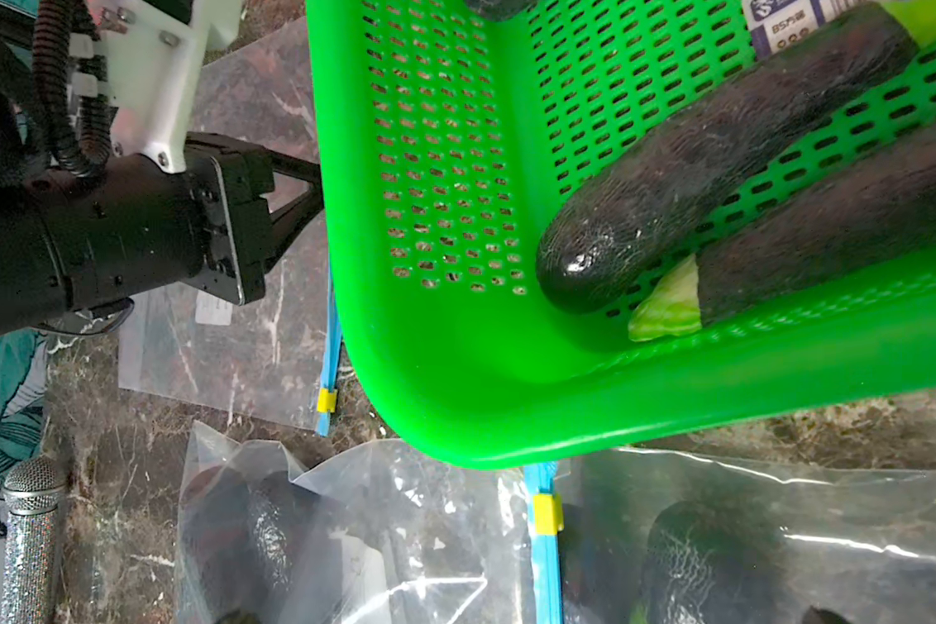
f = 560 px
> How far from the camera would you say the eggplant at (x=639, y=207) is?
Approximately 19.7 centimeters.
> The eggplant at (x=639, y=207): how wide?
Somewhere near 2.9 centimeters.
